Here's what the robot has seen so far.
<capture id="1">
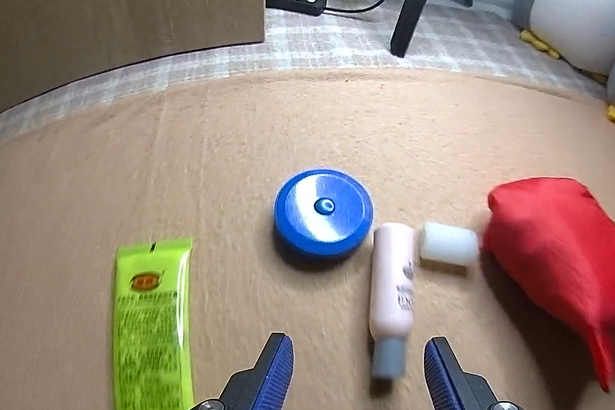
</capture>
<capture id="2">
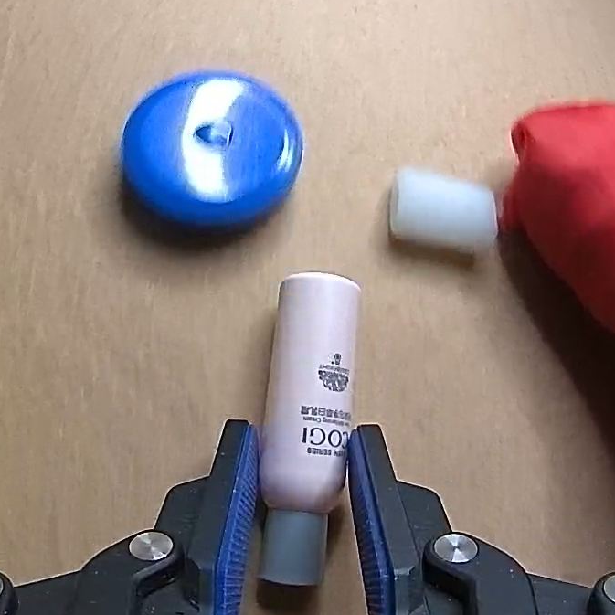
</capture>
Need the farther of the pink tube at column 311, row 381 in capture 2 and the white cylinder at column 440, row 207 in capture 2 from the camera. the white cylinder
